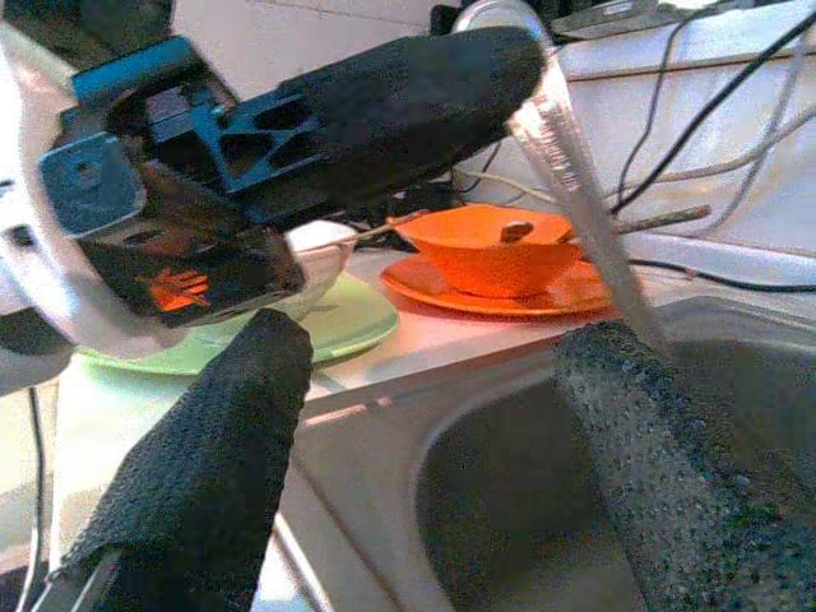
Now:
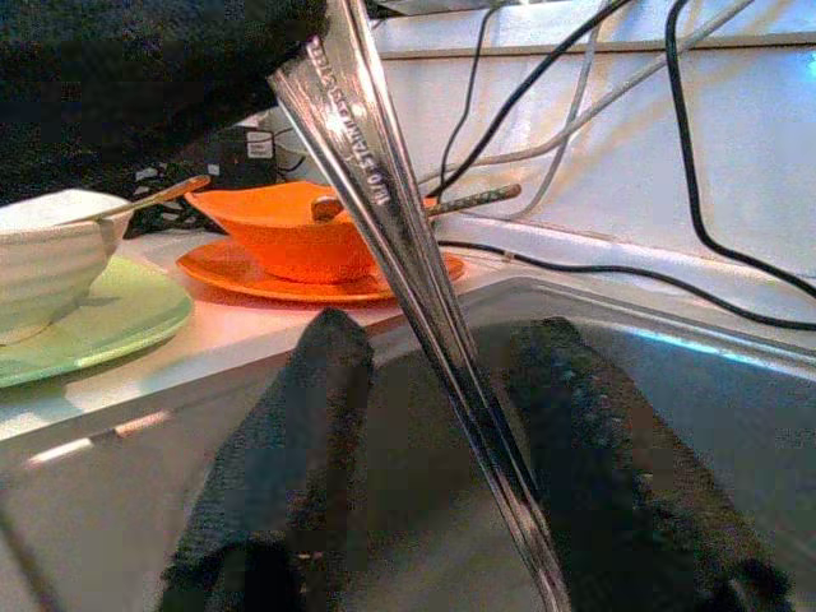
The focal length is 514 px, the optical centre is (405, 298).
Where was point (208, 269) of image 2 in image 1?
[403, 283]
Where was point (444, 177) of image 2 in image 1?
[622, 195]
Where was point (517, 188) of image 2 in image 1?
[709, 208]
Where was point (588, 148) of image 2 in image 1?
[791, 160]
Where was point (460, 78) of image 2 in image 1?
[643, 94]
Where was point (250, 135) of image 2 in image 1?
hidden
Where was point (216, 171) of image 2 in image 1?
[401, 195]
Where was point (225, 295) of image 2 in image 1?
[417, 305]
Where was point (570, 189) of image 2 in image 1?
[768, 203]
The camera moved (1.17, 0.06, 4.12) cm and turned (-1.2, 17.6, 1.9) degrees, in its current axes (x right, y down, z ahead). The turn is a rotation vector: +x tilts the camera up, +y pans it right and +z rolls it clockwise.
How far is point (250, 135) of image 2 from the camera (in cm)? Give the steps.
Match in image 1: hidden, so can't triangulate
Depth by eye ~ 68.5 cm
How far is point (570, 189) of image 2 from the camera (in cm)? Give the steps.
Match in image 1: (768, 203)
Lens distortion: small
Corrected for the turn = (768, 203) rotated by (1.2, -17.6, -1.9) degrees = (566, 198)
Shift in y = 198 - 189 = 9 px, too small to triangulate
Depth by eye ~ 48.2 cm
